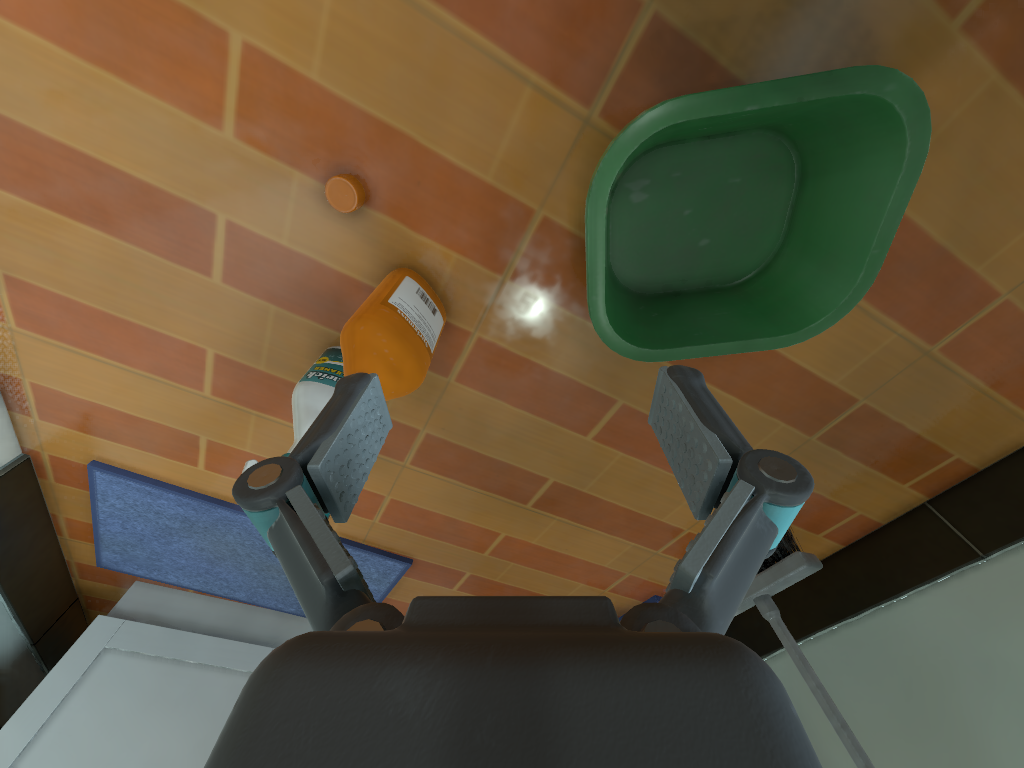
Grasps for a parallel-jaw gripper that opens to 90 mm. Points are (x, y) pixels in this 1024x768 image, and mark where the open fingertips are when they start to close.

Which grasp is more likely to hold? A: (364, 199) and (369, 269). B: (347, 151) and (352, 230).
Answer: B

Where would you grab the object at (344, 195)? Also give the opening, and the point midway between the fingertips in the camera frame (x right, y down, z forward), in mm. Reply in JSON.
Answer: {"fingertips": [[334, 165], [361, 218]], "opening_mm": 59, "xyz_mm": [-195, -228, 446]}

